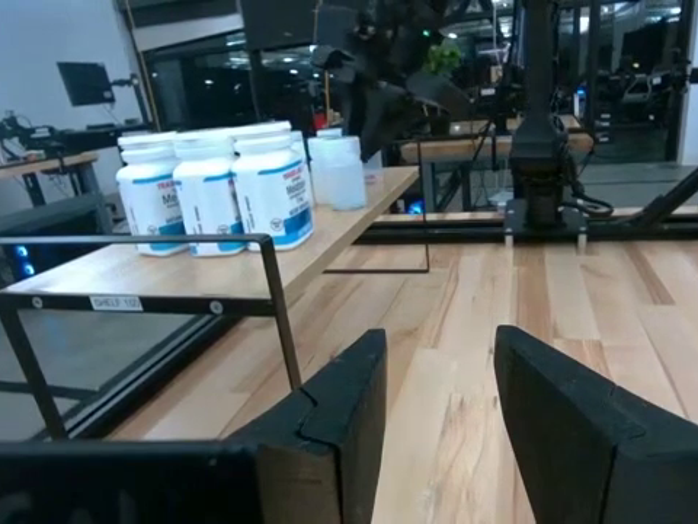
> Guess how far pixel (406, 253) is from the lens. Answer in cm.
72.1 cm, roughly.
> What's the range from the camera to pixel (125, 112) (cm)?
Roughly 416.0 cm.
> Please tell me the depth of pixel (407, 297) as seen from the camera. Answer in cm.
It's about 57.9 cm away.
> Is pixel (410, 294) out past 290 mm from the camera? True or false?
true
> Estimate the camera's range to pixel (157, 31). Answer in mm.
Maybe 4235 mm.
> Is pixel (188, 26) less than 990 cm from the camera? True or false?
true
